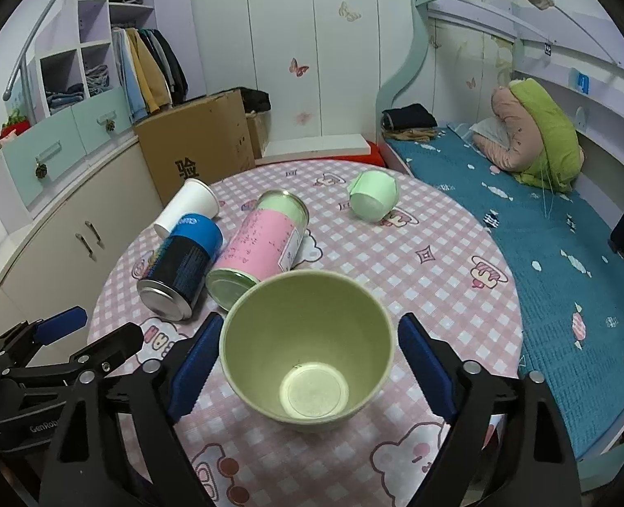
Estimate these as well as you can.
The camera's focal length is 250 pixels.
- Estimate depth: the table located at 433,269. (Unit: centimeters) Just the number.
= 26.2
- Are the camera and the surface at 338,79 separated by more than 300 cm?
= No.
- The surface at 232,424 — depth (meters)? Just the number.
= 0.162
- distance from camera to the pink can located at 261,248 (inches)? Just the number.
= 8.6
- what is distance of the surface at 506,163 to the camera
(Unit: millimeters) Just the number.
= 979
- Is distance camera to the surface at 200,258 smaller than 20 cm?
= No.
